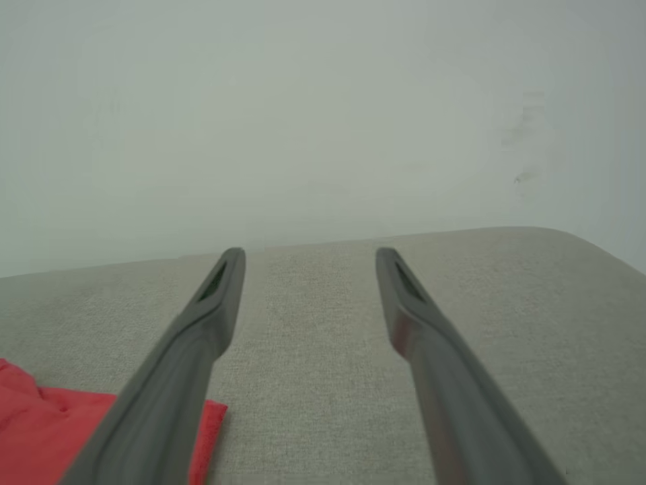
Input: farther from camera: the spot at (542, 399) than the spot at (26, 58)?
Output: nope
Input: Does the camera see the garment seen at (11, 425) at a greater distance than the spot at (490, 106)?
Output: nope
Input: Give an estimate of the distance between the spot at (241, 176) and the spot at (316, 255). [cm] Reply in plain English.
Output: Approximately 28.3 cm.
Input: how far between the spot at (262, 143) and the garment seen at (11, 425)
[cm] Reply in plain English.
Output: Around 52.6 cm.
Input: Judging by depth only, is the spot at (574, 92) nearer to the viewer than the spot at (316, 255)?
Output: nope
Input: What is the distance between the camera and the spot at (262, 143) in cm? Reply in plain English.
Output: Close to 61.9 cm.
